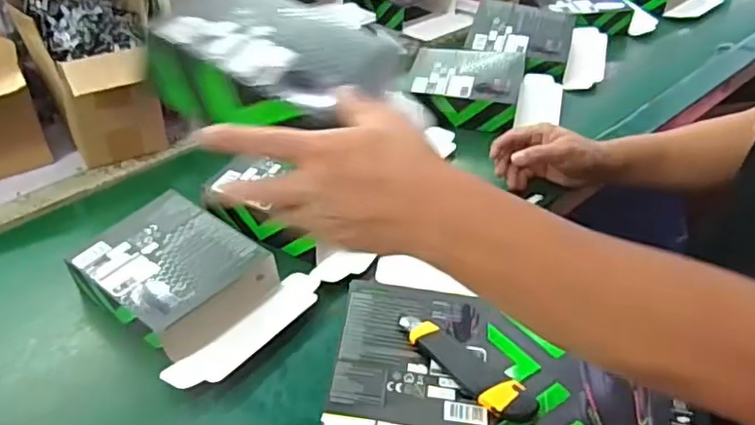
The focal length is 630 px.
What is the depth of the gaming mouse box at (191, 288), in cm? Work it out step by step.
Edge pixels: (129, 215), (256, 354)
Actual size parallel to the image plane: about 21.4 cm
Apparent size = sqrt((256 - 129)^2 + (354 - 215)^2) = 188 px
Distance = focal length * actual size / apparent size = 630 * 21.4 / 188 = 71.7 cm
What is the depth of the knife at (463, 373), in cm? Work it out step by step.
Edge pixels: (399, 321), (532, 418)
Actual size parallel to the image plane: about 16.5 cm
Apparent size = sqrt((532 - 399)^2 + (418 - 321)^2) = 165 px
Distance = focal length * actual size / apparent size = 630 * 16.5 / 165 = 63.0 cm
